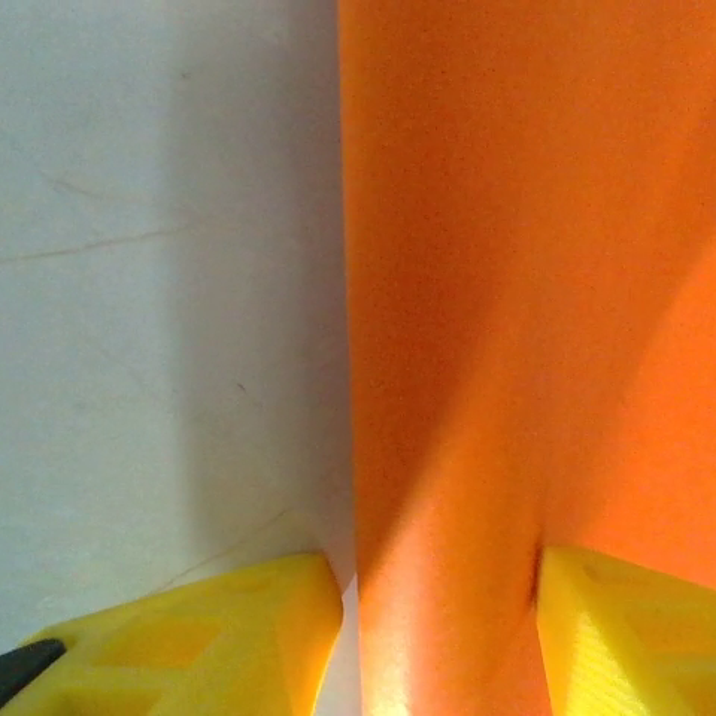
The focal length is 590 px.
> Looking at the image, how far left or right of the fingertips is the thin bright orange paper sheet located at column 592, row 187?
Options: 0.9 in right | 0.9 in left
0.9 in right
> Homework: in the wrist camera image, how far above or below the gripper axis is the thin bright orange paper sheet?
Options: 2.3 in down | 2.3 in up
2.3 in up
> How far does the TCP still need to travel forward to reach the level of the thin bright orange paper sheet?
Options: 0.4 in | 0.8 in
0.4 in
